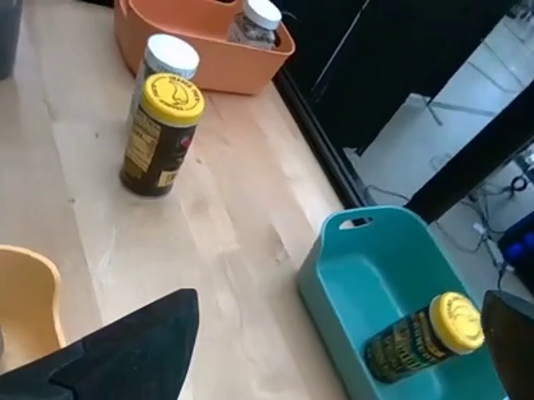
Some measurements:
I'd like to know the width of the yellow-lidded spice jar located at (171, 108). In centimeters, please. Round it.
Roughly 5 cm.
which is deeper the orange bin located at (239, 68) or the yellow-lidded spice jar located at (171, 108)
The orange bin is further away.
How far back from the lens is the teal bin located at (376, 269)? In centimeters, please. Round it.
The depth is 47 cm.
